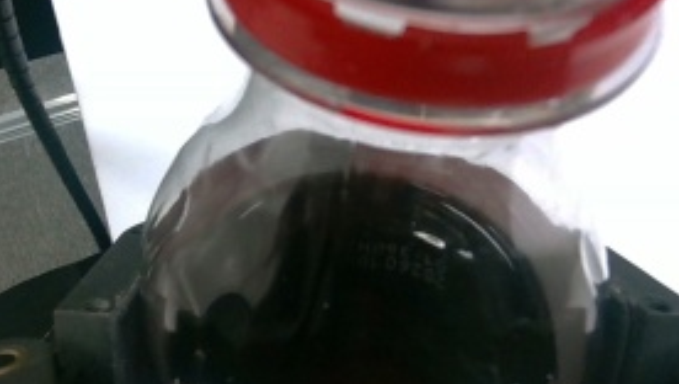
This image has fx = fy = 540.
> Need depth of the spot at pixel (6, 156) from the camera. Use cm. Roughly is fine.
The depth is 111 cm.
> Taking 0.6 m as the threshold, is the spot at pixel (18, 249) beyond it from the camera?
Yes
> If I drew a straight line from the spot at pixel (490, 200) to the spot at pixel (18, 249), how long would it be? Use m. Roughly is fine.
About 1.09 m.
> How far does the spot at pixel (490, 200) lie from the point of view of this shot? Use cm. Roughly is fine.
Approximately 7 cm.
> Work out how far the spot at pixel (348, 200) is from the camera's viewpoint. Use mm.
I'd say 68 mm.
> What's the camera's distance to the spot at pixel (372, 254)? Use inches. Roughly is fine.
3 in from the camera.
